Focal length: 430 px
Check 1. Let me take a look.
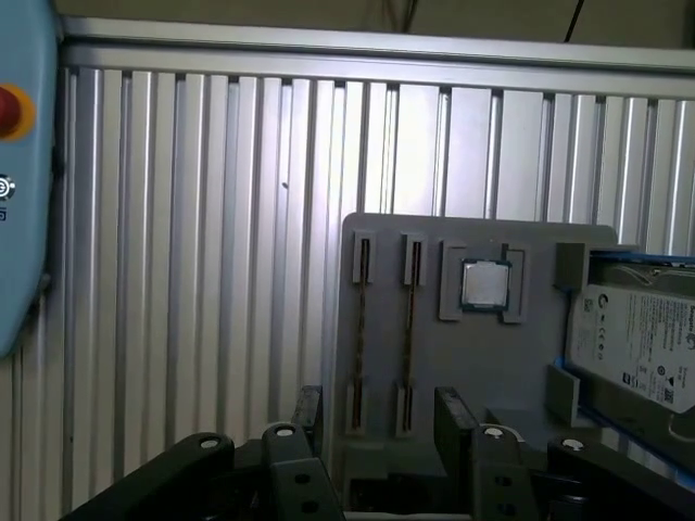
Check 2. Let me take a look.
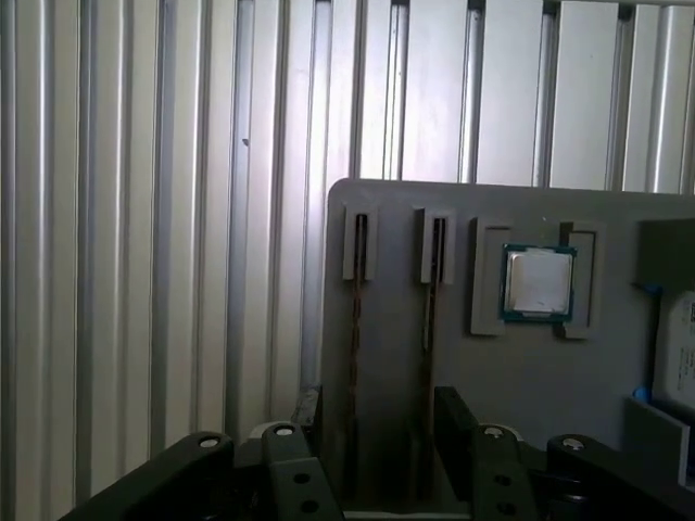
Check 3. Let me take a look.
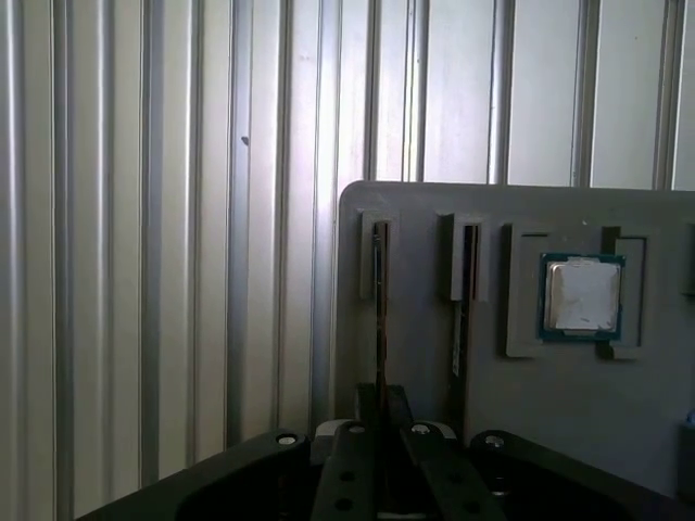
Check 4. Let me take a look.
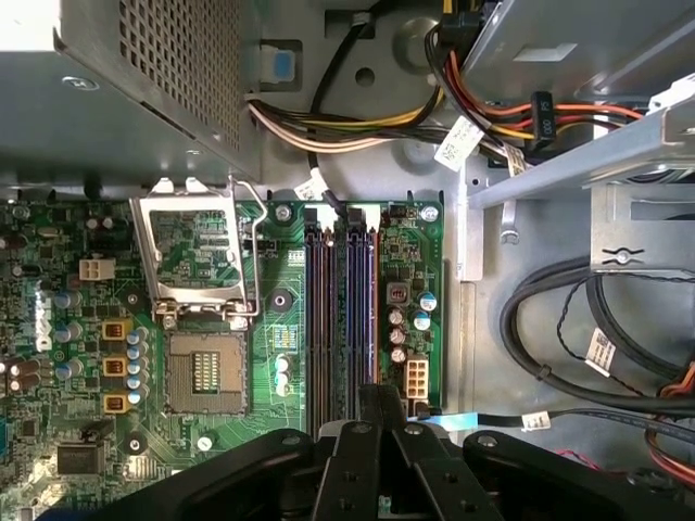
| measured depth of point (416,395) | 203mm. |
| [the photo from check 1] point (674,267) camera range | 222mm. |
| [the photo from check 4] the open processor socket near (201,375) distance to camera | 215mm. |
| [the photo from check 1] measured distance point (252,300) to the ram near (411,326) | 121mm. |
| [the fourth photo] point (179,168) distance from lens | 171mm. |
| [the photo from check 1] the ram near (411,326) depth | 315mm. |
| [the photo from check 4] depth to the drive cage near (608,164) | 96mm. |
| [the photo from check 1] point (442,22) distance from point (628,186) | 189mm. |
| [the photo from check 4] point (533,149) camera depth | 188mm. |
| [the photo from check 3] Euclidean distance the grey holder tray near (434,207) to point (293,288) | 73mm. |
